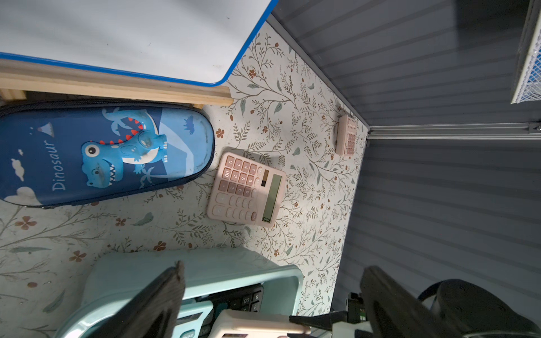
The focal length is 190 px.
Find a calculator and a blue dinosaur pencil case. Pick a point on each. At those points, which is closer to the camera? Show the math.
Calculator: pixel (246, 195), depth ≈ 37.3 cm
Blue dinosaur pencil case: pixel (83, 151), depth ≈ 20.6 cm
Depths: 20.6 < 37.3
Closer: blue dinosaur pencil case
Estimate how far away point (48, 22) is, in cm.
13.3
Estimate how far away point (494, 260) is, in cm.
51.8
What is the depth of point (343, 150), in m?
0.590
